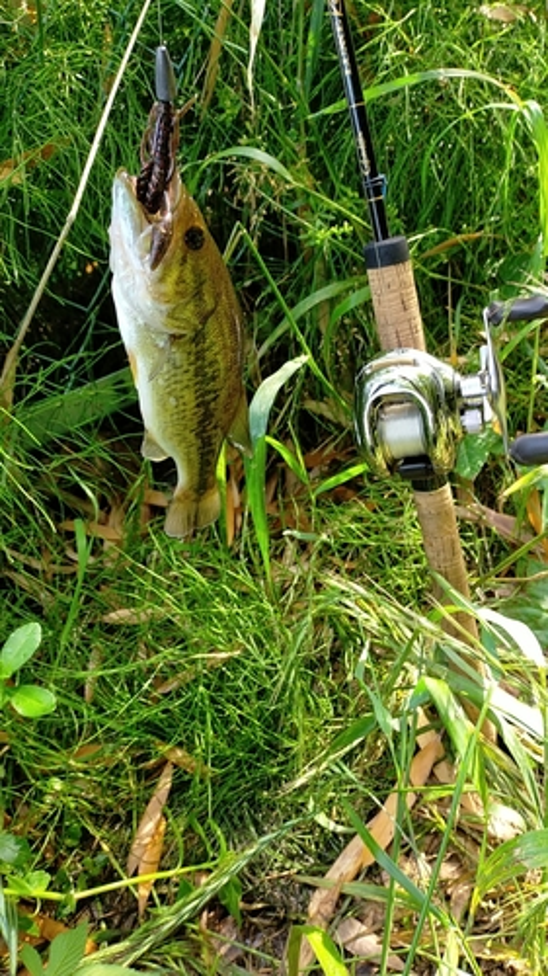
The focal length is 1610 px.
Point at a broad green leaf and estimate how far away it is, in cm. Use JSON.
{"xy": [262, 449], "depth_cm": 98.3}
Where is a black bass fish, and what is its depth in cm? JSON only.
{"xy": [176, 321], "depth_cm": 79.2}
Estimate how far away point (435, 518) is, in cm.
93.2
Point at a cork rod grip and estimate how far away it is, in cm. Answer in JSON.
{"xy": [445, 547], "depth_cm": 94.4}
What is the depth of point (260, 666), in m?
1.07
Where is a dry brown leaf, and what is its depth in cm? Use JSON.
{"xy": [149, 822], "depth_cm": 106.1}
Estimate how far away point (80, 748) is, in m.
1.08
